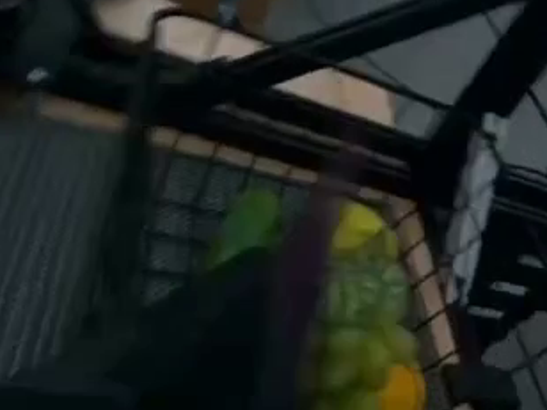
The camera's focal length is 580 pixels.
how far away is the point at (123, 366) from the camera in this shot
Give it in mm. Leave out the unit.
67

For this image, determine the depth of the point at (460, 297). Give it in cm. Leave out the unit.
43.0

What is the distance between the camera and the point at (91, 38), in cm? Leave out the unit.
44.9

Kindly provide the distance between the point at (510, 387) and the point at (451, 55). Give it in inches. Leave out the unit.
113.4

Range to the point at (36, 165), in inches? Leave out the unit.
14.8

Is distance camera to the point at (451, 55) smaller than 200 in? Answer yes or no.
Yes

